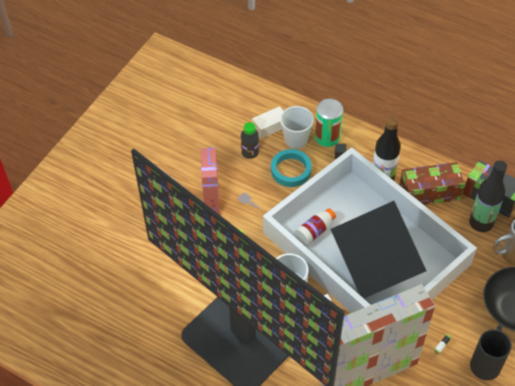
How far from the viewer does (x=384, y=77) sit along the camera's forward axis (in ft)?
11.203

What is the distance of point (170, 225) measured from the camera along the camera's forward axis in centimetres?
196.0

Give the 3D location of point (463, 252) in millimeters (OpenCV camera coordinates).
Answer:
(471, 137, 2178)

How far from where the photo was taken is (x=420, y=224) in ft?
7.518

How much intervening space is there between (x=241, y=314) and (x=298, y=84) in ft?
5.081

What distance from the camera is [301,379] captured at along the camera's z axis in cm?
208.4

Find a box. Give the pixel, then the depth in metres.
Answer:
[384, 338], 1.896 metres

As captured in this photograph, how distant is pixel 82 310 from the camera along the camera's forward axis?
218.5 cm

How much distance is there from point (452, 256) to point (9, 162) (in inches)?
64.36

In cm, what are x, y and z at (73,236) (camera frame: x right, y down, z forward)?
(-44.5, 10.4, 230.2)

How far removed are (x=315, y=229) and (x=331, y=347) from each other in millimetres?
529

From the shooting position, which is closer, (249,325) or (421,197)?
(249,325)

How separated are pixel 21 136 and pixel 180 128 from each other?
39.14 inches

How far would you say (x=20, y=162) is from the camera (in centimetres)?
321.0

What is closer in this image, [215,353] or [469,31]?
[215,353]

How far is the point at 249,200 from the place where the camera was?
2354mm

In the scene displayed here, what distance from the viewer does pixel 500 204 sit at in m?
2.222

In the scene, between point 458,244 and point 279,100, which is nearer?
point 458,244
